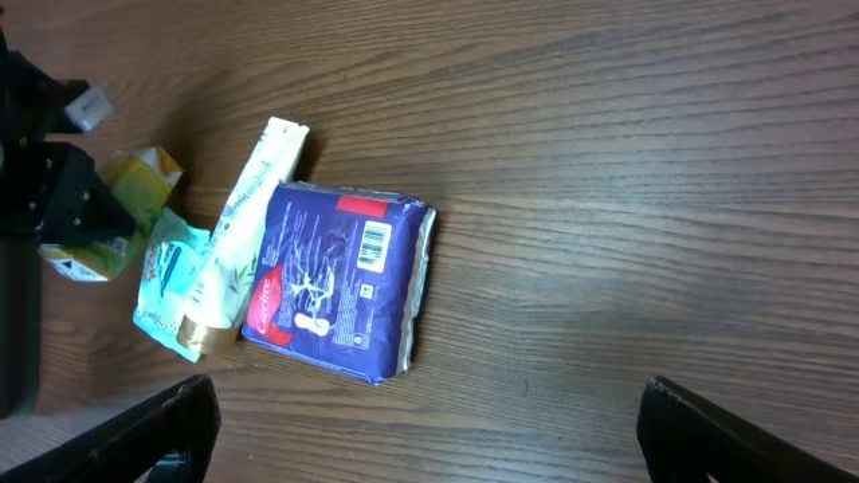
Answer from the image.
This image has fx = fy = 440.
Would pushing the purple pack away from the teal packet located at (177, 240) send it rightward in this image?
Yes
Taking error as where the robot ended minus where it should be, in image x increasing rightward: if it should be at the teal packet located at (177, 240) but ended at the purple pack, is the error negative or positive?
Positive
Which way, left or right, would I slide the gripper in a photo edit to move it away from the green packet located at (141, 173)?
Right
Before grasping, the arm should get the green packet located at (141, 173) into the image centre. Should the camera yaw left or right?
Left
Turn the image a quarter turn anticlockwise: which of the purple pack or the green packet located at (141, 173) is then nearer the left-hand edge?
The green packet
